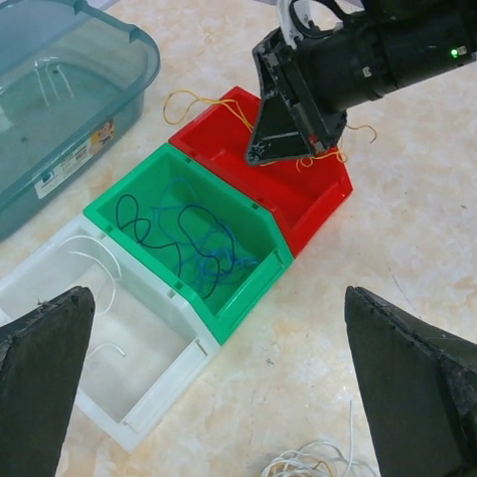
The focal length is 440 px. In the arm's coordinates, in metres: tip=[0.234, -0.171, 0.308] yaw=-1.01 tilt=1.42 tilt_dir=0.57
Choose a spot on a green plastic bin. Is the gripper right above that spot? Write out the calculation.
Green plastic bin: pixel (199, 233)
Where the gripper would land: (224, 429)
Offset right in the picture: about -0.028 m
Offset up in the picture: about 0.204 m
Picture right, in the arm's axes = (cos(yaw), sin(yaw)) = (cos(-1.01), sin(-1.01)) = (0.532, -0.847)
Picture up, in the arm's axes = (-sin(yaw), cos(yaw)) = (0.847, 0.532)
Move = offset right * picture right + offset up * picture up = -0.028 * (0.532, -0.847) + 0.204 * (0.847, 0.532) = (0.158, 0.132) m
Goal = tip + move = (0.234, -0.171) + (0.158, 0.132) = (0.392, -0.039) m
Length of the move = sqrt(0.158^2 + 0.132^2) = 0.206 m
Lined up (within 0.02 m)? 0.206 >= 0.02, so no
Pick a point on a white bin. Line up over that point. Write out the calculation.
White bin: pixel (152, 344)
Where the gripper would land: (224, 429)
Offset right in the picture: about -0.072 m
Offset up in the picture: about 0.077 m
Picture right, in the arm's axes = (cos(yaw), sin(yaw)) = (cos(-1.01), sin(-1.01)) = (0.532, -0.847)
Picture up, in the arm's axes = (-sin(yaw), cos(yaw)) = (0.847, 0.532)
Move = offset right * picture right + offset up * picture up = -0.072 * (0.532, -0.847) + 0.077 * (0.847, 0.532) = (0.027, 0.102) m
Goal = tip + move = (0.234, -0.171) + (0.027, 0.102) = (0.261, -0.069) m
Length of the move = sqrt(0.027^2 + 0.102^2) = 0.106 m
Lined up before the move (within 0.02 m)? 0.106 >= 0.02, so no
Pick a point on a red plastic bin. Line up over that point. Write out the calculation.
Red plastic bin: pixel (300, 195)
Where the gripper would land: (224, 429)
Offset right in the picture: about 0.093 m
Offset up in the picture: about 0.265 m
Picture right, in the arm's axes = (cos(yaw), sin(yaw)) = (cos(-1.01), sin(-1.01)) = (0.532, -0.847)
Picture up, in the arm's axes = (-sin(yaw), cos(yaw)) = (0.847, 0.532)
Move = offset right * picture right + offset up * picture up = 0.093 * (0.532, -0.847) + 0.265 * (0.847, 0.532) = (0.274, 0.062) m
Goal = tip + move = (0.234, -0.171) + (0.274, 0.062) = (0.508, -0.109) m
Length of the move = sqrt(0.274^2 + 0.062^2) = 0.281 m
Lined up before the move (within 0.02 m)? 0.281 >= 0.02, so no
